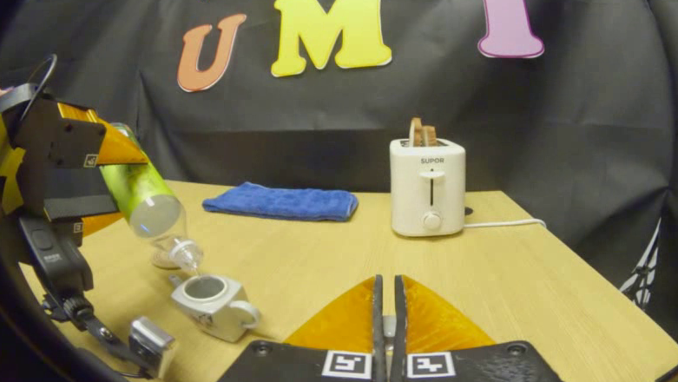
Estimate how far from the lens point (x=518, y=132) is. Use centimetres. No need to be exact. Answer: 52 cm.
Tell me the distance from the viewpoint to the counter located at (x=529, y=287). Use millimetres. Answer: 249 mm.
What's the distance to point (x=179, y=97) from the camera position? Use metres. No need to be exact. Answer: 0.85 m.
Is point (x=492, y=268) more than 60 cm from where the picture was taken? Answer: No.
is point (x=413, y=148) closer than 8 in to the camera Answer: No.
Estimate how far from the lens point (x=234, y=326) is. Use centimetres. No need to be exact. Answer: 21 cm.
